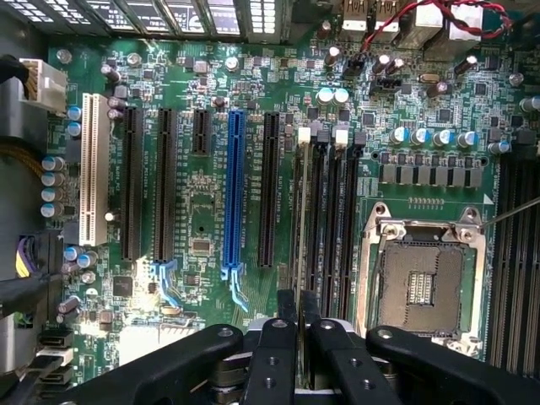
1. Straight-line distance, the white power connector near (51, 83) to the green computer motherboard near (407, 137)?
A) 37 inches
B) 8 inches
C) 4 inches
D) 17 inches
B) 8 inches
